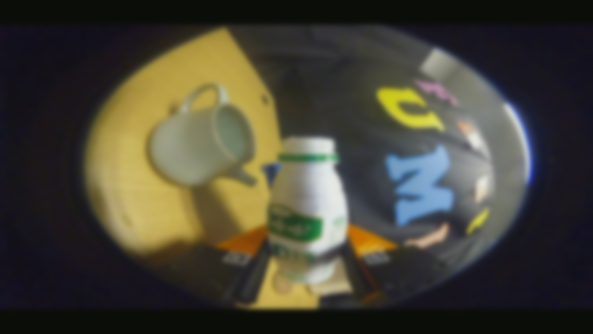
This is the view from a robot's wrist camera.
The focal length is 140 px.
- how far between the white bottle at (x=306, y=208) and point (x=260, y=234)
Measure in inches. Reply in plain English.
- Looks like 2.4 in.
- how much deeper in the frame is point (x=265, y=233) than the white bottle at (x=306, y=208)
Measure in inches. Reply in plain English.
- By about 1.4 in.
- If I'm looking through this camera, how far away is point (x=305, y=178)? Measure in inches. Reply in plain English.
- It's roughly 3.3 in from the lens.
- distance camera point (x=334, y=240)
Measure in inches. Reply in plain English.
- That's 3.6 in.
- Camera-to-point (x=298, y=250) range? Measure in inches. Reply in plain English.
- Its depth is about 3.4 in.
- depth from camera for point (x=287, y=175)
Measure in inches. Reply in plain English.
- It's 3.5 in away.
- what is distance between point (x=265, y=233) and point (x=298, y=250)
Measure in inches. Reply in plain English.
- Somewhere around 1.6 in.
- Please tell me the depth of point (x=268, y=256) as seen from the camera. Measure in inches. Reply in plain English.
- The camera is 4.1 in from point (x=268, y=256).
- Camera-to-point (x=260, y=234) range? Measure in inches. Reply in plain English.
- 4.5 in, roughly.
